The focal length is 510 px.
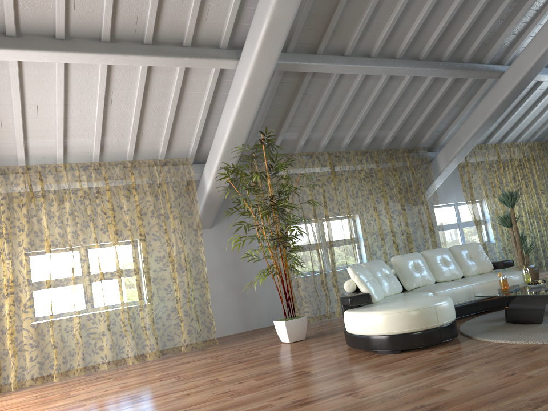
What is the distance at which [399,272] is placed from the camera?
19.2ft

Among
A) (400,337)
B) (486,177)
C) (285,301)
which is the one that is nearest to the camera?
(400,337)

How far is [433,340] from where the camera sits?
14.0 feet

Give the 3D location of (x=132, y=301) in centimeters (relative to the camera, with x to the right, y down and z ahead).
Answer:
(-347, 236, 1244)

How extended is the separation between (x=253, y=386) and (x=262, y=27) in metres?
3.41

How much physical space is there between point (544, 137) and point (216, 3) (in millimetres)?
8183

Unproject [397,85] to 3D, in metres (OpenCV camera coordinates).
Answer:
(1.82, -1.78, 7.48)

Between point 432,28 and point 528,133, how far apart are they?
15.4 ft

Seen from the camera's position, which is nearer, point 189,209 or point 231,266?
point 231,266

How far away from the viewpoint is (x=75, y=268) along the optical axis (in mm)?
12605

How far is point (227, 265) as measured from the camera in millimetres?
7886

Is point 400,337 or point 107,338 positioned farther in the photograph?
point 107,338

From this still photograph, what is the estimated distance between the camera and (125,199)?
13076mm

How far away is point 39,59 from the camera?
4883mm

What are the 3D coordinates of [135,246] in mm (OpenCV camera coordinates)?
(-3428, 1022, 12530)

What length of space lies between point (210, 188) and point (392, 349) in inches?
142

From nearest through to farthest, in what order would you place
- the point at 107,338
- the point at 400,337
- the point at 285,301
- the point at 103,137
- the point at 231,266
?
the point at 400,337, the point at 103,137, the point at 231,266, the point at 285,301, the point at 107,338

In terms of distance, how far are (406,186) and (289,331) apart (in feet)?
28.7

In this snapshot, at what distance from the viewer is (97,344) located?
12.5 m

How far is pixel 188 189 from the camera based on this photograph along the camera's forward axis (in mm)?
12814

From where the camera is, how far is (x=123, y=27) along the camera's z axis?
5.20 meters

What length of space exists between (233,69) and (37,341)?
927 centimetres

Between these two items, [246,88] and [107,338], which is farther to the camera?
[107,338]
